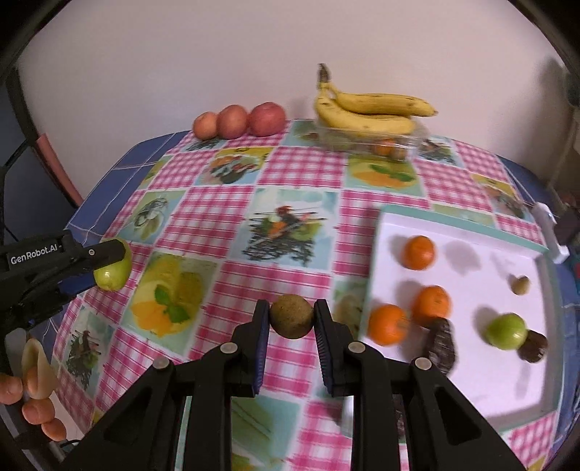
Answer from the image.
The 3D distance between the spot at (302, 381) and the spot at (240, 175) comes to 29 cm.
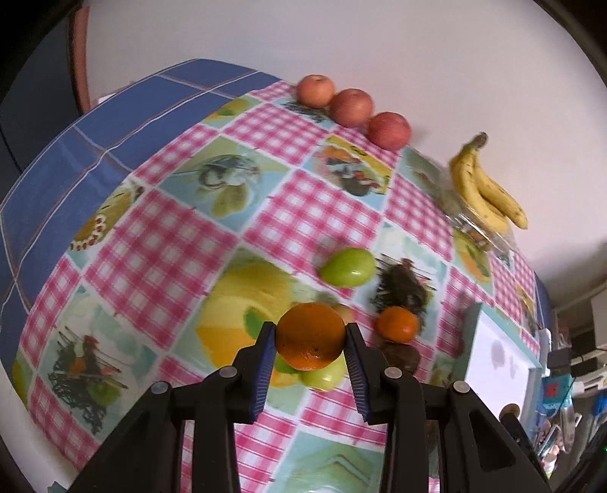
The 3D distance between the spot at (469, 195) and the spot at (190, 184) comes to 37 cm.
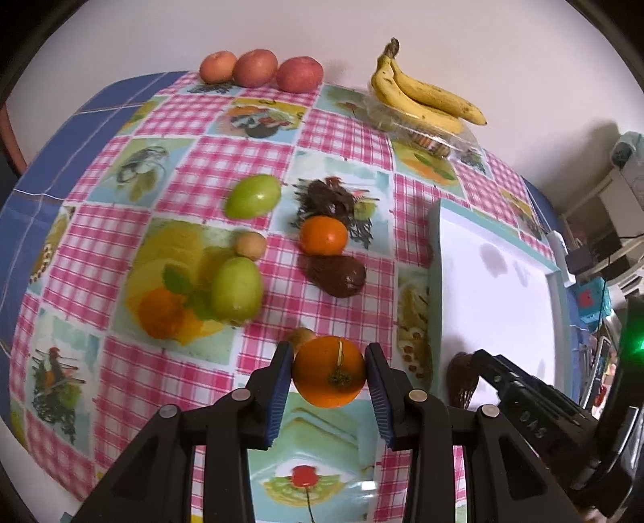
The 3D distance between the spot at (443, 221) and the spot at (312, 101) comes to 28 cm.
